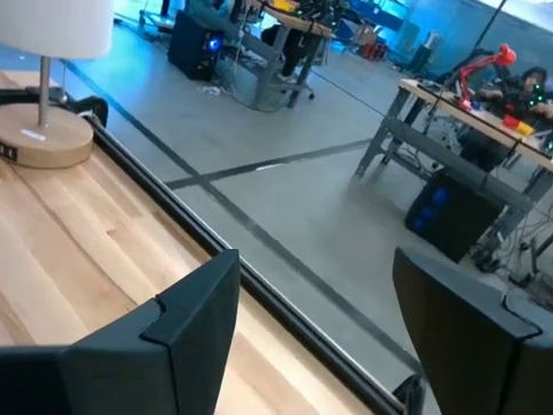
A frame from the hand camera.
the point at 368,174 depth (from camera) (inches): 127.0
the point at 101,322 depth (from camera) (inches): 15.8
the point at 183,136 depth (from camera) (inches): 104.2
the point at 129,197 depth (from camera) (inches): 22.6
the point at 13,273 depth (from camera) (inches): 16.1
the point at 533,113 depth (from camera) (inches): 102.4
